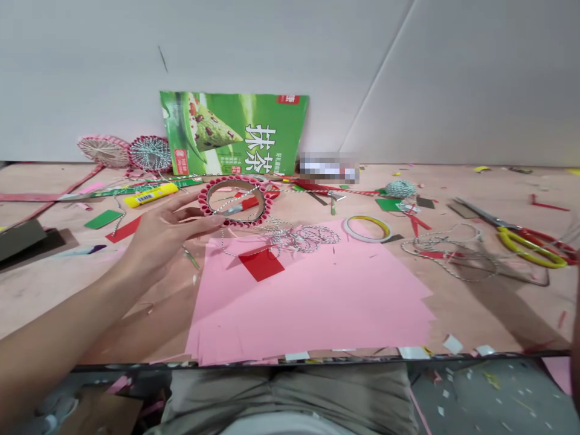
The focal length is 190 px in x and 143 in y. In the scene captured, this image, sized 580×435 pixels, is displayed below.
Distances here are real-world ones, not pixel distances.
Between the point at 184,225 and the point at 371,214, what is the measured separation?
0.404m

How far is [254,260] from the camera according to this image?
32.3cm

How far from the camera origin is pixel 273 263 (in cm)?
32.5

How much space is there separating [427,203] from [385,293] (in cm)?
36.1

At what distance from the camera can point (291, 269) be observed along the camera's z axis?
320mm

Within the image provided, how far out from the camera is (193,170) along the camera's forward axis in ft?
1.583

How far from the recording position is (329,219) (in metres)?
0.433

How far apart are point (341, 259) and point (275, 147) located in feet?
1.263

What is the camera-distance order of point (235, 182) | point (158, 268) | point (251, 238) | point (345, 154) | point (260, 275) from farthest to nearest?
point (345, 154)
point (251, 238)
point (260, 275)
point (235, 182)
point (158, 268)

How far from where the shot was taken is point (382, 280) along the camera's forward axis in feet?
1.097

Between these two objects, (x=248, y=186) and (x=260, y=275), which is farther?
(x=260, y=275)

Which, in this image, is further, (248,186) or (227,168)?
(227,168)

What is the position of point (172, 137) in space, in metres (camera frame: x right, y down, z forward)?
(-0.280, -0.254, 0.417)

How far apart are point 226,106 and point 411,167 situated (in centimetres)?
61.8

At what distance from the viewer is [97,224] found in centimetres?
33.0

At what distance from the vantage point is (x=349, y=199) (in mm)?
500

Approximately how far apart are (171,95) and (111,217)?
1.207 feet

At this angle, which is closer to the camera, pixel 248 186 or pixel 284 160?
pixel 248 186

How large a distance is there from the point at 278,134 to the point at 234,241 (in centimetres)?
36.1

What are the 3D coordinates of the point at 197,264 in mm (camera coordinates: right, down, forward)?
(-155, 105, 300)

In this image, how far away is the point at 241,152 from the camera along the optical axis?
483mm

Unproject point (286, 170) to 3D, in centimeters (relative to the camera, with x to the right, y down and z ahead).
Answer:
(-1.2, -17.3, 53.4)

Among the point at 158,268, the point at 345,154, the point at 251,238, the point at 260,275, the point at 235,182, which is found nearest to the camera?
the point at 158,268
